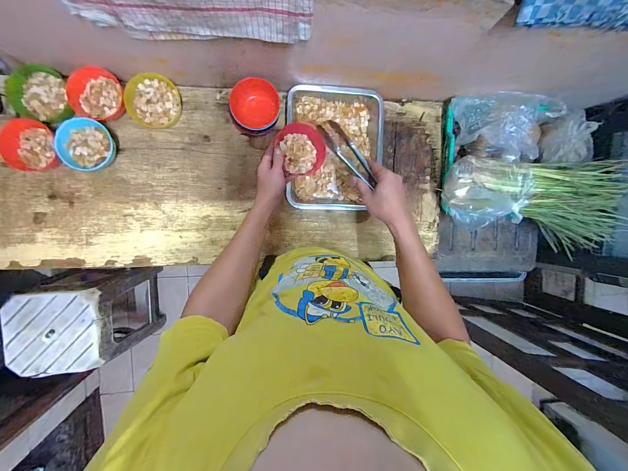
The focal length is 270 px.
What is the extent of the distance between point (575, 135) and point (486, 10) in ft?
1.564

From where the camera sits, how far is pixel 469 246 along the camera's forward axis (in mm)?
859

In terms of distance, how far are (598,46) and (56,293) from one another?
1635mm

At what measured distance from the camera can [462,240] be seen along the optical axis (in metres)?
0.851

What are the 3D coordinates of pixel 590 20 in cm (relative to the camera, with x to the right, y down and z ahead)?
(45.3, -35.2, 43.8)

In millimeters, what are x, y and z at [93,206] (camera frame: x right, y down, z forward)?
(-534, -70, 646)

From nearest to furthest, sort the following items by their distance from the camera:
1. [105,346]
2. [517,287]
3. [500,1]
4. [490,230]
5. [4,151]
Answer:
[500,1]
[4,151]
[490,230]
[105,346]
[517,287]

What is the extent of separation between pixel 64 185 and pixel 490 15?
931 millimetres

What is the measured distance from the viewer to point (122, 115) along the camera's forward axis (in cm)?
62.5

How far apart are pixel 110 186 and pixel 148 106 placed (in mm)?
213

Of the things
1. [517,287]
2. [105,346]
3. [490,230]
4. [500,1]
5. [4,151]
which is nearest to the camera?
[500,1]

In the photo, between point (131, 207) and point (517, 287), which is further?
point (517, 287)

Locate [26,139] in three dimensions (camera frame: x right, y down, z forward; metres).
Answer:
(-0.643, -0.215, 0.596)

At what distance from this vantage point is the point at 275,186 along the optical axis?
548 millimetres

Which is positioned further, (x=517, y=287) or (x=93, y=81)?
(x=517, y=287)

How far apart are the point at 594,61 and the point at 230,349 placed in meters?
0.942

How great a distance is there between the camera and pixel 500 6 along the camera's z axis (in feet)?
1.381

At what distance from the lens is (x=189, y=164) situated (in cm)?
67.3

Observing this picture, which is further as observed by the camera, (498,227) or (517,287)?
(517,287)

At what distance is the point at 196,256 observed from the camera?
26.62 inches

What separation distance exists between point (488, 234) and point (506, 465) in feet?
2.651

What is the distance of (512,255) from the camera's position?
89.1cm

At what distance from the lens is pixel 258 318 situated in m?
0.339
